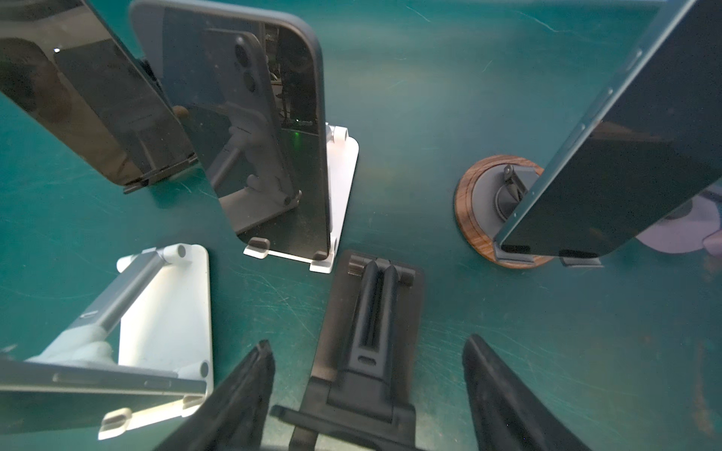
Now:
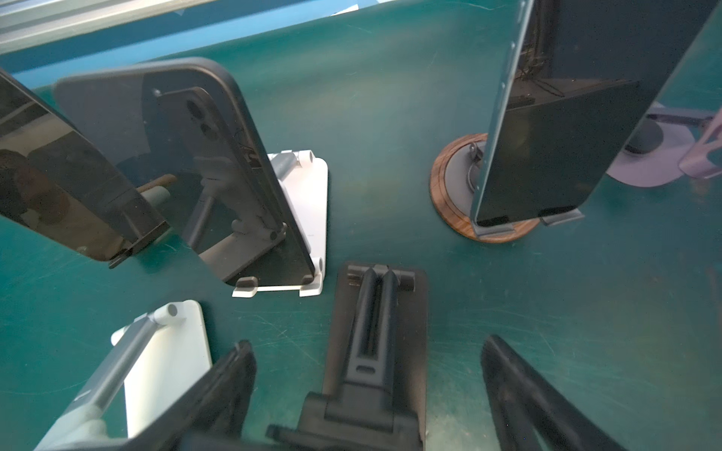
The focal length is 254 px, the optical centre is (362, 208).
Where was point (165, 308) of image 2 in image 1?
[175, 247]
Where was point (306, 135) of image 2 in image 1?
[340, 109]
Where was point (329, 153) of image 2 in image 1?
[362, 134]
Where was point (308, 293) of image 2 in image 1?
[319, 269]
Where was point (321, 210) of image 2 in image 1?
[345, 191]
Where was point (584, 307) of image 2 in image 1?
[575, 349]
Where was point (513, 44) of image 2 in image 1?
[611, 90]
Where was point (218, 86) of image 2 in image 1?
[304, 50]
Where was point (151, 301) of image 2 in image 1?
[159, 235]
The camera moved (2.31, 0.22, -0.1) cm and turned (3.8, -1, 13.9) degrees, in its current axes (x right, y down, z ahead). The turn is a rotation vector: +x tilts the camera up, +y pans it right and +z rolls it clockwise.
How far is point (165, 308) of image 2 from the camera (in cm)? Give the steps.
Match in image 1: (175, 247)
Lens distortion: small
Corrected for the turn = (175, 247) rotated by (-3.8, 1, -13.9) degrees = (195, 307)
Disparity in x = 195 - 165 = 30 px
Pixels from centre = 195 - 362 = -167 px
Depth = (focal length · move right - pixels from centre · move ahead) / disparity = (254 · 2.31 - (-167) · (-0.1)) / 30 = (586.74 - 16.7) / 30 = 570.04 / 30 = 19.0 cm
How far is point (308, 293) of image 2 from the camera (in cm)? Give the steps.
Match in image 1: (319, 269)
Lens distortion: small
Corrected for the turn = (319, 269) rotated by (-3.8, 1, -13.9) degrees = (341, 295)
Disparity in x = 341 - 308 = 33 px
Pixels from centre = 341 - 362 = -21 px
Depth = (focal length · move right - pixels from centre · move ahead) / disparity = (254 · 2.31 - (-21) · (-0.1)) / 33 = (586.74 - 2.1) / 33 = 584.64 / 33 = 17.7 cm
